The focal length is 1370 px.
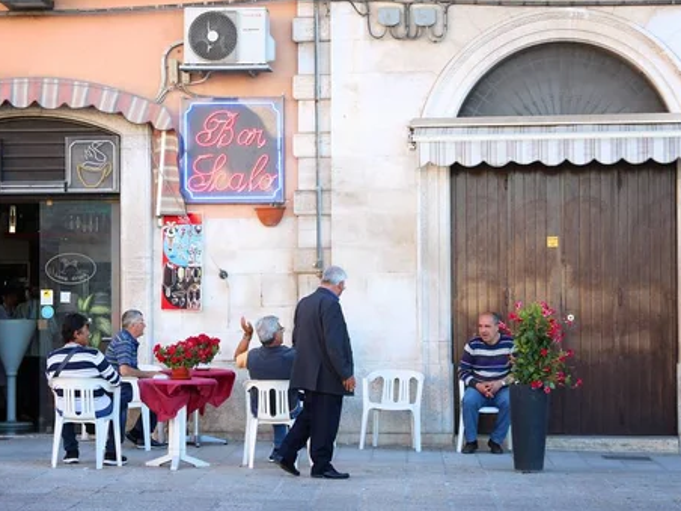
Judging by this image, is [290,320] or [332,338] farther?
[290,320]

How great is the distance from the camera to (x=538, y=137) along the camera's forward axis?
12.7m

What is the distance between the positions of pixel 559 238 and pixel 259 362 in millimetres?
3374

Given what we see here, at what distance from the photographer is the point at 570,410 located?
1328 cm

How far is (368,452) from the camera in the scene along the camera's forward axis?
12667mm

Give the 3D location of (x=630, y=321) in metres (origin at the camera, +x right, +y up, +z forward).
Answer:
(2.77, -0.63, 13.18)

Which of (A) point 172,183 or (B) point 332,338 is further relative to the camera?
(A) point 172,183

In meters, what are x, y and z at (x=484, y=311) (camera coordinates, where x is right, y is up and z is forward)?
(1.39, -0.54, 13.32)

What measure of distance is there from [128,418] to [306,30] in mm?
4202

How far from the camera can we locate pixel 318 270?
13.2m

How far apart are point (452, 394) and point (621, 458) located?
169 centimetres

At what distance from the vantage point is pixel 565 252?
13.2m

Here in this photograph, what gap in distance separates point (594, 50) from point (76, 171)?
206 inches

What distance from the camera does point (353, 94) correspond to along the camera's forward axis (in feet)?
43.6

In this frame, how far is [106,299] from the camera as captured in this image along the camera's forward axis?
13851 millimetres

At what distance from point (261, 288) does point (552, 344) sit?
3.32 meters

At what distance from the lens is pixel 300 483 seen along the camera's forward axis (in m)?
10.5

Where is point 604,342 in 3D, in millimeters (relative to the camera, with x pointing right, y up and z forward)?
(2530, -837, 13201)

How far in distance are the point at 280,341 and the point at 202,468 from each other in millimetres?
1308

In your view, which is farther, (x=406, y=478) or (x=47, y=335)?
(x=47, y=335)

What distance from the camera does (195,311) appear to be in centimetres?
1344
